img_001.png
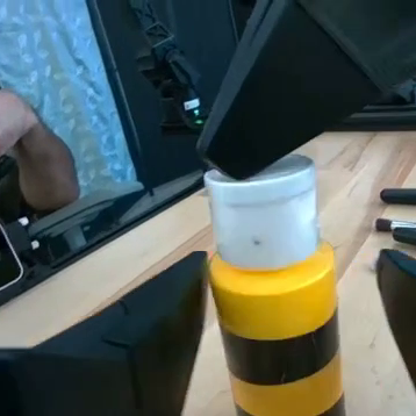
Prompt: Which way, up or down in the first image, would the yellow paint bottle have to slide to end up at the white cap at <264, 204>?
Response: Up

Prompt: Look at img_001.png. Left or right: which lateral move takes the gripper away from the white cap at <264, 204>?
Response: Right

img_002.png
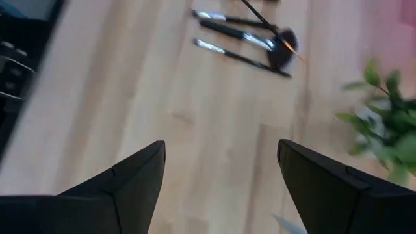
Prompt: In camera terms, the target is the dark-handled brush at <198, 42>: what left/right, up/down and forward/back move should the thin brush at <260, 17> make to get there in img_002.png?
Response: Left by 3.7 inches, down by 1.6 inches, back by 0.3 inches

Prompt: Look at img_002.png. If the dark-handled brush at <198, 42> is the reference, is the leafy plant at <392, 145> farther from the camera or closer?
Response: Closer

